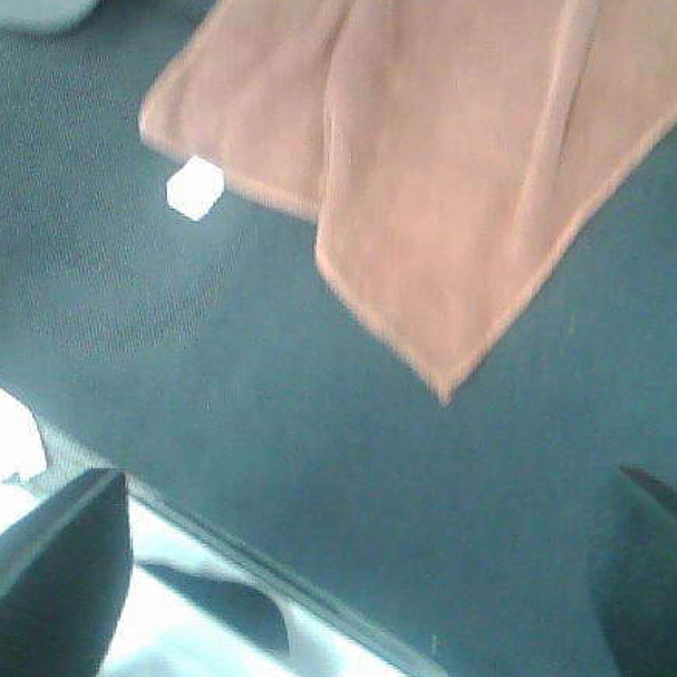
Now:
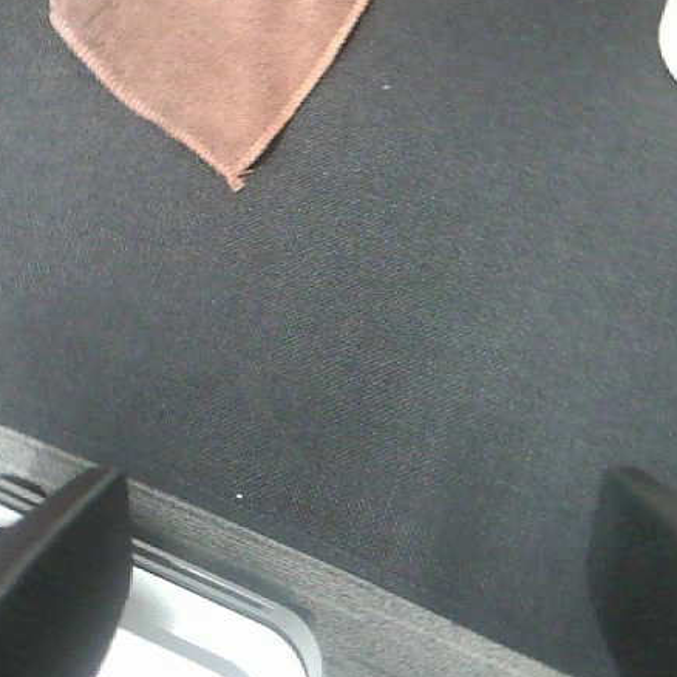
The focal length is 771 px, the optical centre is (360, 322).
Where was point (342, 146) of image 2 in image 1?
[532, 369]
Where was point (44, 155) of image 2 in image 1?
[302, 353]
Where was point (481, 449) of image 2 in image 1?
hidden
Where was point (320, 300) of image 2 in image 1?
[505, 496]
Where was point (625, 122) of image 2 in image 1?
out of view
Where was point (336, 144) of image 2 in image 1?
[527, 367]
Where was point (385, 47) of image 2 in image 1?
[574, 289]
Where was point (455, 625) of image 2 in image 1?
out of view
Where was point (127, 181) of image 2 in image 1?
[362, 380]
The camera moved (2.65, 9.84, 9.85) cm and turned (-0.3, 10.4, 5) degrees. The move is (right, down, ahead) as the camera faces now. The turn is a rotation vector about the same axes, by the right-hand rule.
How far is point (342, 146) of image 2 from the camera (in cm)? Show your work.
Same point in image 1: (532, 369)
Lens distortion: small
Without the rotation = (532, 369) rotated by (0.3, -10.4, -5) degrees = (393, 355)
Shift in y = 355 - 146 = 209 px
Pixels from centre = 355 - 322 = 33 px
Depth = (focal length · move down - pixels from centre · move ahead) / shift = (771 · 9.84 - 33 · 9.85) / 209 = (7586.64 - 325.05) / 209 = 7261.59 / 209 = 34.7 cm
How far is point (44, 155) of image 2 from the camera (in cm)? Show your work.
Same point in image 1: (302, 353)
Lens distortion: small
Without the rotation = (302, 353) rotated by (0.3, -10.4, -5) degrees = (161, 361)
Shift in y = 361 - 155 = 206 px
Pixels from centre = 361 - 322 = 39 px
Depth = (focal length · move down - pixels from centre · move ahead) / shift = (771 · 9.84 - 39 · 9.85) / 206 = (7586.64 - 384.15) / 206 = 7202.49 / 206 = 35.0 cm
